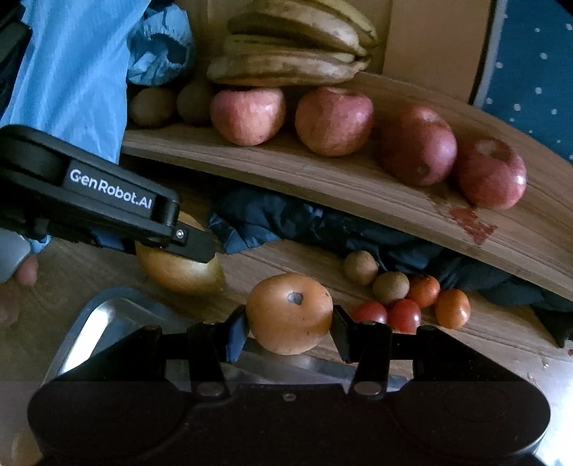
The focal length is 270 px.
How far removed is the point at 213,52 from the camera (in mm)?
240

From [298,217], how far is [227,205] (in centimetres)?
6.5

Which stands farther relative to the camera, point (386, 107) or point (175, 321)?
point (386, 107)

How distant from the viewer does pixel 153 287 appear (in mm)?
206

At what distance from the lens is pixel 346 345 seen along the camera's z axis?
103 mm

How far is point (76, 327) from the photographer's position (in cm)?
15.5

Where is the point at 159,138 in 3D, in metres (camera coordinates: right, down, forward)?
(-0.140, -0.114, 0.246)

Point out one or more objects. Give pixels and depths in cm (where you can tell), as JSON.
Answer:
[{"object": "pear", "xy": [182, 272], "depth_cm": 15.5}, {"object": "metal tray", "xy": [107, 318], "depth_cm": 17.5}, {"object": "light blue sleeve", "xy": [72, 72]}, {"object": "orange persimmon-like fruit", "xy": [290, 314], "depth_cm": 12.1}, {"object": "red stain", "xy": [472, 222], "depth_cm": 17.7}]

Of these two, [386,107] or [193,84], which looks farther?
[193,84]

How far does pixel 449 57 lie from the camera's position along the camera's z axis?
0.165 m

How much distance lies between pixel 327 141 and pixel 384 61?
111 millimetres

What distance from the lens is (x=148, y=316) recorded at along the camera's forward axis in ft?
0.574

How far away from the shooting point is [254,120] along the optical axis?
197 millimetres

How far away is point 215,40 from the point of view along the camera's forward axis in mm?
232

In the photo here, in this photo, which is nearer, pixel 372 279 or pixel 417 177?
pixel 417 177

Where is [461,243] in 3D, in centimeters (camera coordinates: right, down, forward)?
(12.4, -0.2, 16.7)

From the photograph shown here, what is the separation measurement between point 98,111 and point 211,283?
0.732 ft

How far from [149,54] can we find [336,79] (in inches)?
8.62
